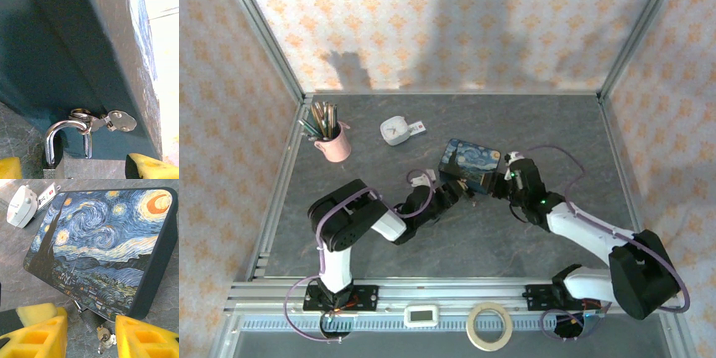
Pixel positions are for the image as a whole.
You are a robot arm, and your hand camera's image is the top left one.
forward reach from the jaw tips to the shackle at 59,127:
1.6 cm
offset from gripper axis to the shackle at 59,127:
0.8 cm left / 1.0 cm up
